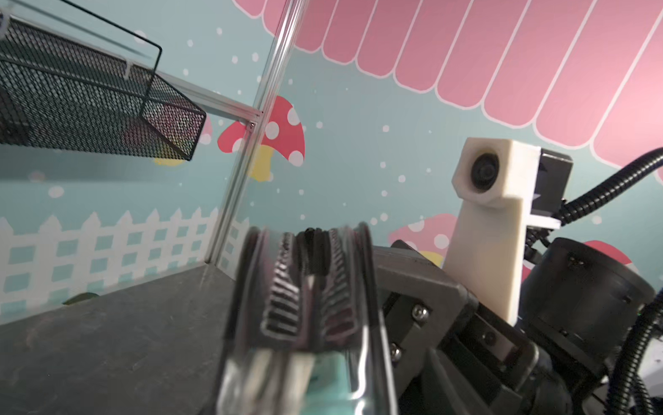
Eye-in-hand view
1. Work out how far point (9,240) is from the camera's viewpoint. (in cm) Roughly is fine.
47 cm.
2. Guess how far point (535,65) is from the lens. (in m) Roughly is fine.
0.55 m.
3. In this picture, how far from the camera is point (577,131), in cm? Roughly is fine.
53 cm.
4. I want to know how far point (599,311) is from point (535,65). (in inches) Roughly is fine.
22 in.
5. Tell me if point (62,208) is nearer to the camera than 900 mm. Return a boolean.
True
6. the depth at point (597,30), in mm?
509 mm.
